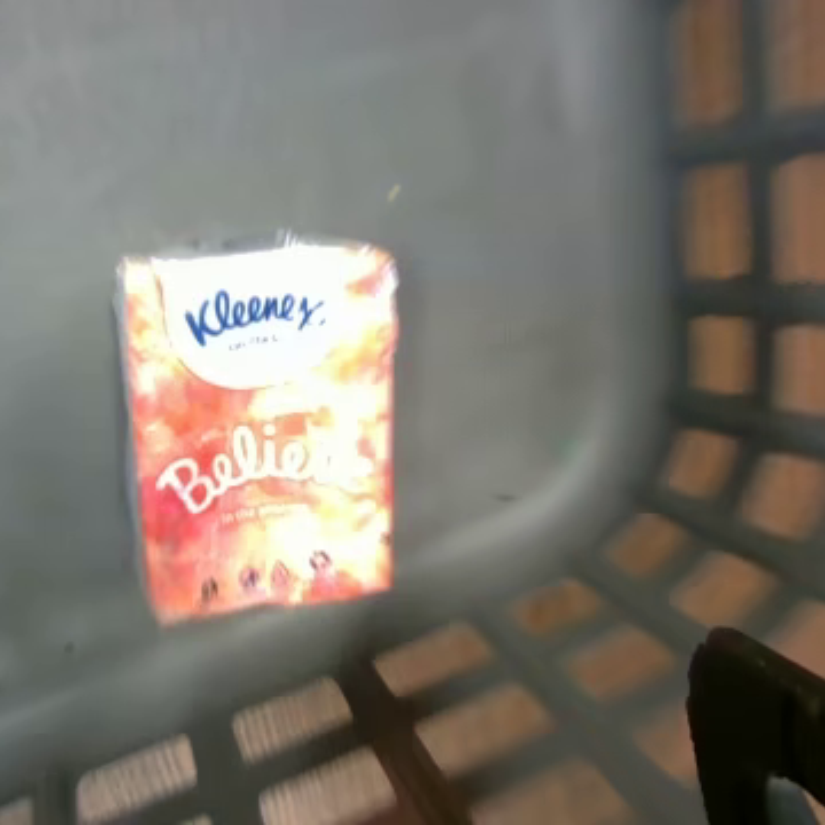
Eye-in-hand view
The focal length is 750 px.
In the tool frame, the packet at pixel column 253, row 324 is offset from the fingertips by 0.4 inches to the left, 0.9 inches up and 2.9 inches forward.
